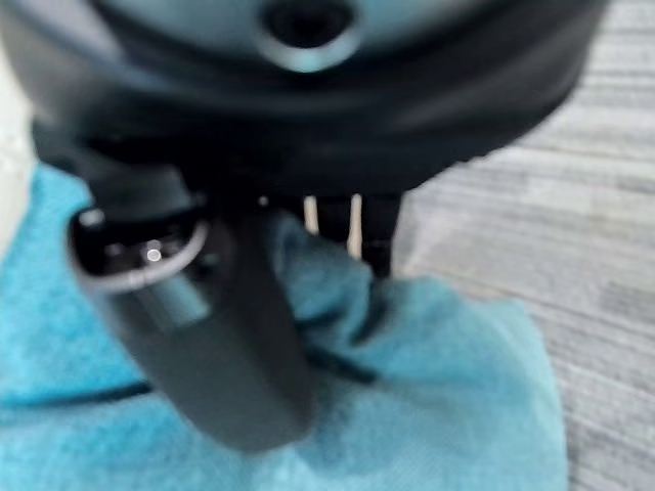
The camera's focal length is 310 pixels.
the surface at column 80, row 314 depth: 8.1 cm
lens-to-surface at column 387, row 461 distance: 10.1 cm
distance camera to the surface at column 265, row 302: 7.6 cm
which farther the surface at column 349, row 244 vs the surface at column 360, row 183: The surface at column 349, row 244
the surface at column 14, row 281 distance to camera: 8.0 cm
Distance (the surface at column 80, row 314, the surface at column 14, row 281): 1.9 cm
camera range to the surface at column 169, row 361: 6.6 cm
distance the surface at column 265, row 302 to the surface at column 387, row 461: 7.0 cm
